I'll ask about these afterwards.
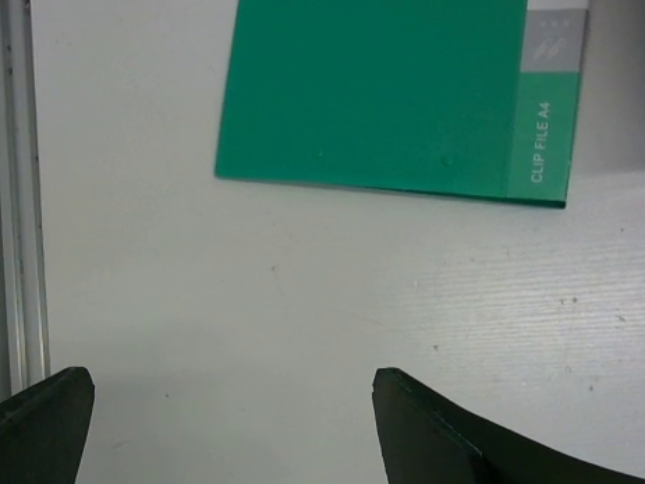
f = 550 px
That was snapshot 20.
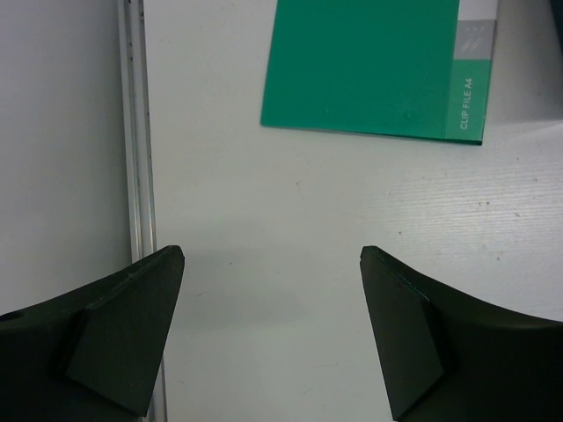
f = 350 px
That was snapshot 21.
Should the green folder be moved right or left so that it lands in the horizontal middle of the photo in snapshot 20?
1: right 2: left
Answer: 2
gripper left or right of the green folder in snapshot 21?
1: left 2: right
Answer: 1
